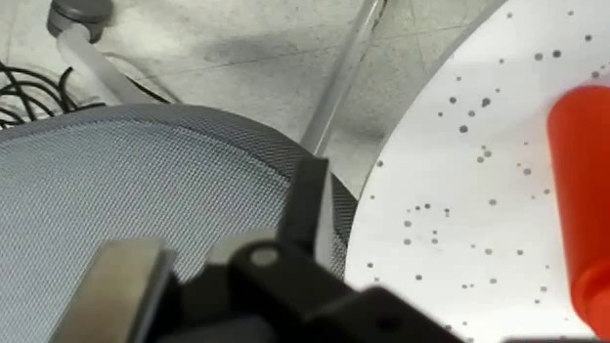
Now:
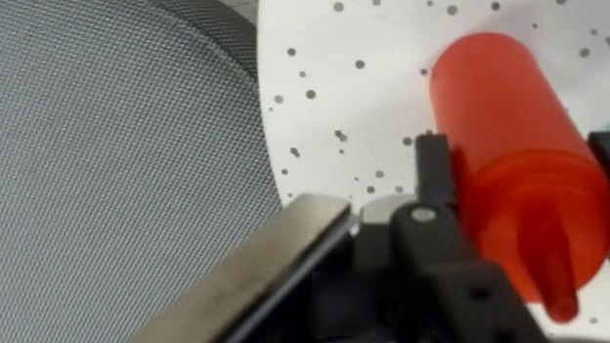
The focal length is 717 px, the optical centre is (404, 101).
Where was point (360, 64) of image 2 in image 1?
[417, 273]
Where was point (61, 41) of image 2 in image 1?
[172, 175]
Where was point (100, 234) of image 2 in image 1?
hidden
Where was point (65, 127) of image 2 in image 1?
[168, 236]
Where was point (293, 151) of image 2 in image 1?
hidden
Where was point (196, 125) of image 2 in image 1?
hidden
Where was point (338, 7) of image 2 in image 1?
[406, 238]
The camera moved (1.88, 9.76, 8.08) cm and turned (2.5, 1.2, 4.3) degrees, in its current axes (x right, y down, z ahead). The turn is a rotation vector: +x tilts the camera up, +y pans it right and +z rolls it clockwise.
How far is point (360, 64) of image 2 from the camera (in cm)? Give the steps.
In image 1: (417, 273)
Lens distortion: small
With the camera's turn undone = (417, 273) rotated by (-2.5, -1.2, -4.3) degrees = (416, 305)
Parallax in y = 305 − 64 = 241 px
Pixels from centre = 305 − 101 = 204 px
Depth = (focal length × move down − pixels from centre × move ahead) / parallax = (717 × 9.76 − 204 × 8.08) / 241 = (6997.92 − 1648.32) / 241 = 5349.6 / 241 = 22.2 cm
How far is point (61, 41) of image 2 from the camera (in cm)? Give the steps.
In image 1: (172, 175)
Lens distortion: small
With the camera's turn undone = (172, 175) rotated by (-2.5, -1.2, -4.3) degrees = (161, 225)
Parallax in y = 225 − 41 = 184 px
Pixels from centre = 225 − 101 = 124 px
Depth = (focal length × move down − pixels from centre × move ahead) / parallax = (717 × 9.76 − 124 × 8.08) / 184 = (6997.92 − 1001.92) / 184 = 5996 / 184 = 32.6 cm
